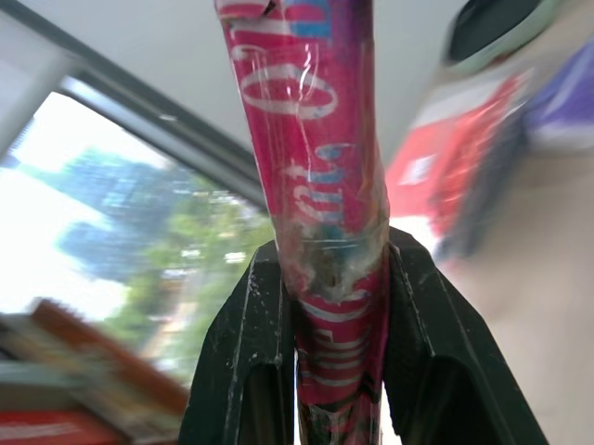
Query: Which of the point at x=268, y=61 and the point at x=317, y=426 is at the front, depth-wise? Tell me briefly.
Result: The nearer one is the point at x=268, y=61.
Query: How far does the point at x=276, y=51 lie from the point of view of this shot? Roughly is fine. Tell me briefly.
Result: About 0.06 m from the camera.
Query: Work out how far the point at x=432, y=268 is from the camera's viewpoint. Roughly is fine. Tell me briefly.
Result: The point at x=432, y=268 sits about 0.07 m away.
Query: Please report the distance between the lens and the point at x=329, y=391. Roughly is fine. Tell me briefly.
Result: Approximately 0.07 m.
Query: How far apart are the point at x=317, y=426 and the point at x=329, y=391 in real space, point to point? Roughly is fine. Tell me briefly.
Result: I get 0.01 m.
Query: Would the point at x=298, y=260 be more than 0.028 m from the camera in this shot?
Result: yes
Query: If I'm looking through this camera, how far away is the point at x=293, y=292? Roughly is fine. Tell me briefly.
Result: 0.07 m from the camera.
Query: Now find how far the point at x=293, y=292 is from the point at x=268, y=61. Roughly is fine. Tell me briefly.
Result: I get 0.04 m.
